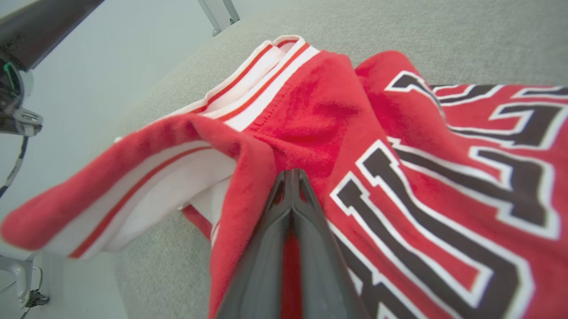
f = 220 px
Query: depth of the point at <514, 48>
a. 14.1 cm b. 57.4 cm c. 7.0 cm d. 28.5 cm
Result: a. 14.1 cm
Query: From this vantage point, how far off is the point at <435, 70>?
a. 21.7 cm b. 10.8 cm c. 7.6 cm d. 15.3 cm
Result: d. 15.3 cm
Query: Where along the depth axis is the point at <480, 74>, counting from the camera?
a. 53.4 cm b. 21.5 cm c. 13.6 cm d. 33.9 cm
Result: c. 13.6 cm
Query: The point at <150, 275> — depth?
a. 8.0 cm b. 4.1 cm c. 30.4 cm d. 15.5 cm
Result: d. 15.5 cm
